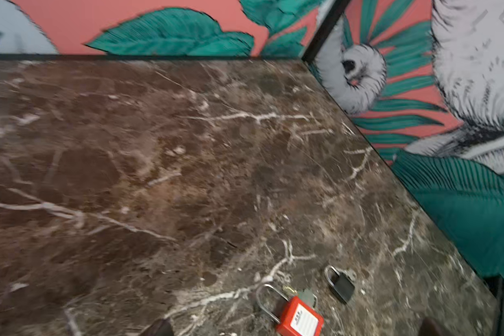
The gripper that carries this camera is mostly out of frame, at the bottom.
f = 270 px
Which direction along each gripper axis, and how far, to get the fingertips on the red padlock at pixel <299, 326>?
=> right 0.010 metres, then down 0.194 metres, then forward 0.145 metres
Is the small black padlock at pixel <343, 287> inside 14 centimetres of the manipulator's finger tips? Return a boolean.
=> false
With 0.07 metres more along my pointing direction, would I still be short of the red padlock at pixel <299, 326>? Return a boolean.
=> true
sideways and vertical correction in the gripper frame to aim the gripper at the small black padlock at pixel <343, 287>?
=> right 0.074 metres, then down 0.216 metres
